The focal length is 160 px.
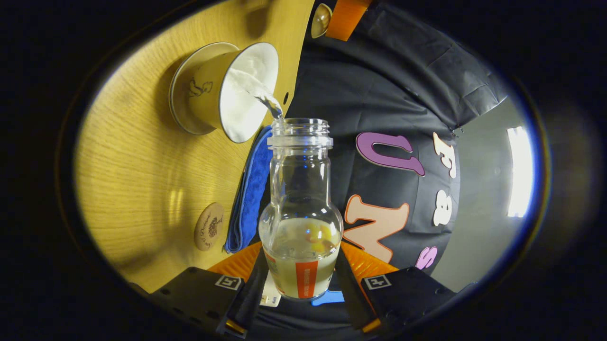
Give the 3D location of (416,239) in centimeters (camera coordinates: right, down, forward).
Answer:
(54.1, 35.2, 51.3)

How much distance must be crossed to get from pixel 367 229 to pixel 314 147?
0.539 metres

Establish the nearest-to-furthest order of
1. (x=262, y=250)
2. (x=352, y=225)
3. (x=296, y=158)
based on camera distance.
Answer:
(x=296, y=158), (x=262, y=250), (x=352, y=225)

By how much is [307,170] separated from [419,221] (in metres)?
0.764

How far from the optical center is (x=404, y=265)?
467 mm

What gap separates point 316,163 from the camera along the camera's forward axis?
0.082 metres

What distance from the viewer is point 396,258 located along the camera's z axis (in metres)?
0.475

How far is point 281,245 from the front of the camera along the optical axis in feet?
0.268

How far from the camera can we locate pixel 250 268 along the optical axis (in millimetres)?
78

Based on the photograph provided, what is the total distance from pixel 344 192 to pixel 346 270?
466mm

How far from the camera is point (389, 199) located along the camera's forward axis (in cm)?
54.4

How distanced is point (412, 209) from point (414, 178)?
0.166m

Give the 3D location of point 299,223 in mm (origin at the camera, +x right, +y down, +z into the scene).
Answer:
(-2, 32, 83)

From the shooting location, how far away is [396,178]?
0.574 m

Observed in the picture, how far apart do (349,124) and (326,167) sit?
55.2cm

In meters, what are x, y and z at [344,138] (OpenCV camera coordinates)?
(0.166, -0.166, 0.580)

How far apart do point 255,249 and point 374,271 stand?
92 millimetres

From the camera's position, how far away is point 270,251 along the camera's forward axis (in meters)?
0.085

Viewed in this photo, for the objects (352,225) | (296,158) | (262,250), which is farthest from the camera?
(352,225)

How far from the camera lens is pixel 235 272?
7.0 cm

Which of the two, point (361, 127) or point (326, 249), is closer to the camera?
point (326, 249)

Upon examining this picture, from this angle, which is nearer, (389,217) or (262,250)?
(262,250)

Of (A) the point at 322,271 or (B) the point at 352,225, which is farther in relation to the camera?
(B) the point at 352,225
